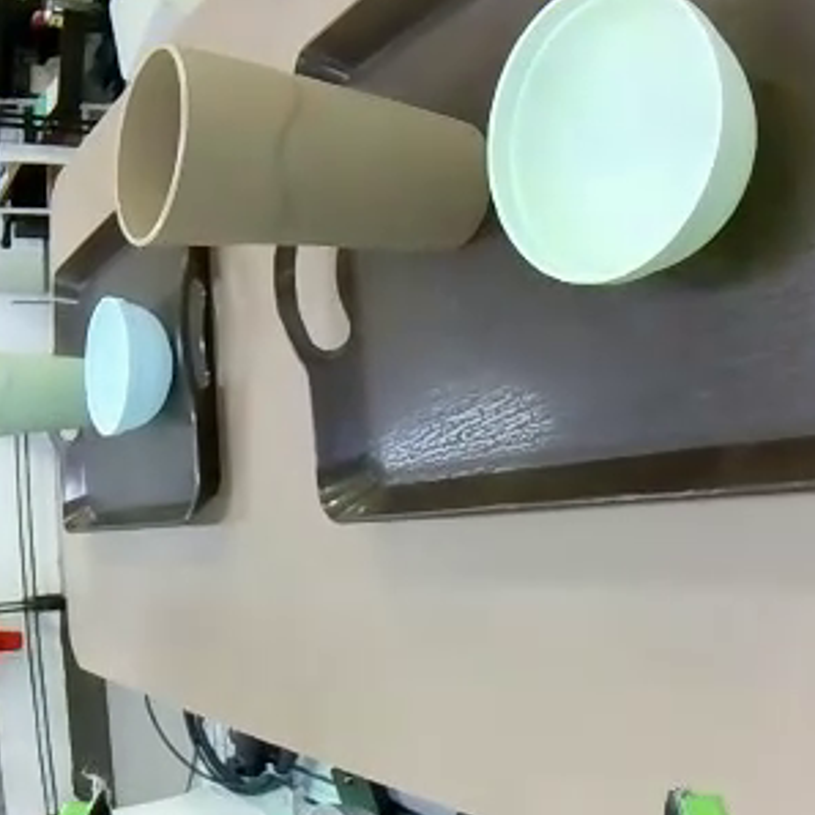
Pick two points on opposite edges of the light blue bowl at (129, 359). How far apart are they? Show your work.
Physical size ≈ 10.4 cm
Opposite edges: (129, 302), (129, 430)
Size in pixels = 430 - 302 = 128 px
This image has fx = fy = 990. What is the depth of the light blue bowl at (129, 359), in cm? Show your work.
Depth = focal length * physical size / size in pixels = 990 * 10.4 / 128 = 80.4 cm
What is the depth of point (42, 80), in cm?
280.7
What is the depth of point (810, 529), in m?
0.329
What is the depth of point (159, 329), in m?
0.778
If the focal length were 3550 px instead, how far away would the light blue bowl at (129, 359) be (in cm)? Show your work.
Depth = focal length * physical size / size in pixels = 3550 * 10.4 / 128 = 288.4 cm
